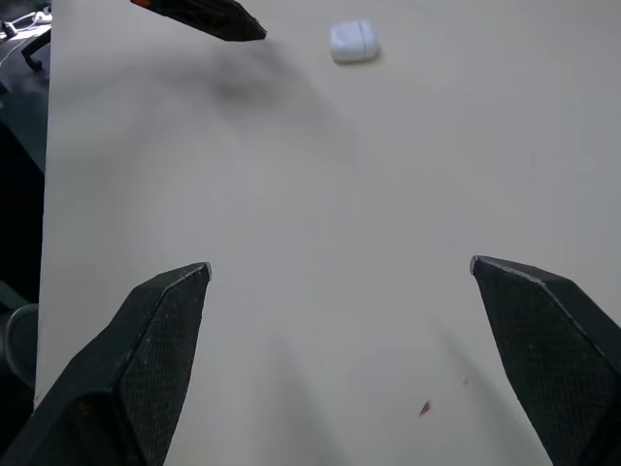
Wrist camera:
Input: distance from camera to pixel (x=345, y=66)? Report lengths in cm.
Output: 33.5 centimeters.
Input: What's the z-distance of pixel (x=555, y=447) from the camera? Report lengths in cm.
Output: Close to 7.0 centimeters.
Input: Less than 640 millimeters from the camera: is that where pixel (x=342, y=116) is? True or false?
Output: True
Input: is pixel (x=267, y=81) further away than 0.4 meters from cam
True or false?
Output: False
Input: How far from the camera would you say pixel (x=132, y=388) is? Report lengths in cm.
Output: Roughly 6.0 centimeters from the viewpoint.
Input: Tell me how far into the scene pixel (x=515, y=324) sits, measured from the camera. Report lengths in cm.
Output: Roughly 8.3 centimeters from the viewpoint.
